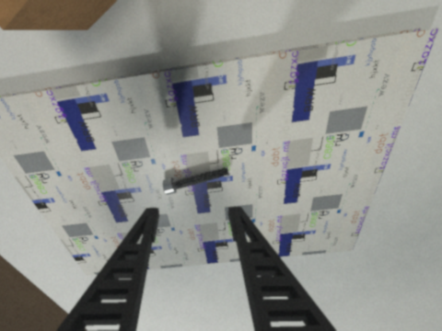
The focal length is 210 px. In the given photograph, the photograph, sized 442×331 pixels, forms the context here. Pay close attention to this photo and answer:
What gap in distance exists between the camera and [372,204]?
16.6 cm

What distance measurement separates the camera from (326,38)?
0.10m

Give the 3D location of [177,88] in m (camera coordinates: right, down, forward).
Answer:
(-0.020, -0.036, 0.098)

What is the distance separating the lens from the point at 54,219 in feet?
0.43

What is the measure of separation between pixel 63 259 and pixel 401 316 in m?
0.36

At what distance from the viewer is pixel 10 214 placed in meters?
0.14

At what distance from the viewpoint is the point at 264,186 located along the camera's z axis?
0.442 feet

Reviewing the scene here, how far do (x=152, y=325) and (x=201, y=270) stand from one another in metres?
0.12

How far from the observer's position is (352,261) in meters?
0.20

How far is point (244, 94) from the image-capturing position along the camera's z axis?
0.10 metres

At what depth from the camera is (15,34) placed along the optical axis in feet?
0.28

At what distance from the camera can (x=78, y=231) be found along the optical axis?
139mm

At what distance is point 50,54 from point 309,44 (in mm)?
120

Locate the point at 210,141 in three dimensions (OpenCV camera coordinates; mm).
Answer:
(-6, -13, 114)

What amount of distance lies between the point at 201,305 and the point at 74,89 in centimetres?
23.1

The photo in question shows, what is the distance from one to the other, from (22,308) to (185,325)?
2.62m

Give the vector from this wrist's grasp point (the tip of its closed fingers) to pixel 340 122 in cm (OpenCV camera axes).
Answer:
(7.2, -4.2, 2.4)

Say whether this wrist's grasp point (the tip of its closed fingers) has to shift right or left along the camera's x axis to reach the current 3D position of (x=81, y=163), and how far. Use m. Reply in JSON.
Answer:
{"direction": "left", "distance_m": 0.066}

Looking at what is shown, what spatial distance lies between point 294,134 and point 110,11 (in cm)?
10.2

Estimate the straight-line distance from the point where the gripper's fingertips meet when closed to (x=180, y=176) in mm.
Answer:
35

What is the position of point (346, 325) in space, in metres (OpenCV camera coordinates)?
(0.146, 0.189, 0.274)
